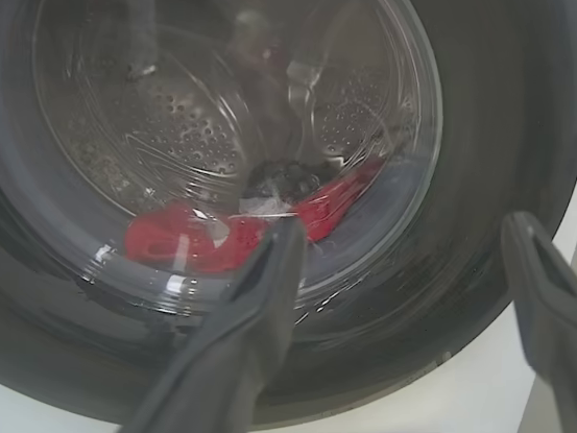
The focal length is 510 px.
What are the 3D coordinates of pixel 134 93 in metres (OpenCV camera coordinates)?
(-0.119, -0.098, 0.433)

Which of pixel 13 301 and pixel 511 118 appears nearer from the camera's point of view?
pixel 511 118

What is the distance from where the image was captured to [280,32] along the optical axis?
0.390m

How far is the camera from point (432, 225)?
380 millimetres

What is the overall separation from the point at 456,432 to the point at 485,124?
1.209 feet

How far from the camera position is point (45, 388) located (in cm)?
43.1

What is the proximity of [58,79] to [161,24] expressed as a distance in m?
0.086

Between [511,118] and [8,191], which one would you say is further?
[8,191]

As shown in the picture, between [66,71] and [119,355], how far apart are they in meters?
0.217

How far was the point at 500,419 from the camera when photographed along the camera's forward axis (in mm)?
534

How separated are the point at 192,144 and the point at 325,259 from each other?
150 millimetres

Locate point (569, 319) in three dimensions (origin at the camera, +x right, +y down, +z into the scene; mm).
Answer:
(41, 16, 69)

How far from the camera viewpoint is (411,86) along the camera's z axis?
372mm

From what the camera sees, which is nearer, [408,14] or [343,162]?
[408,14]

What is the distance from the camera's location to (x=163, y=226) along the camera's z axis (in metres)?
0.480

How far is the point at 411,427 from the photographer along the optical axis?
52.8cm

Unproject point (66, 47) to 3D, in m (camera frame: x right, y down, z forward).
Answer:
(-0.157, -0.122, 0.399)

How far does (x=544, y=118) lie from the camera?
1.026 ft

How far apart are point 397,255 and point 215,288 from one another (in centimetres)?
15.6

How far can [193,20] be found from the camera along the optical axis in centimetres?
39.3

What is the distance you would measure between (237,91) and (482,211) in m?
0.220
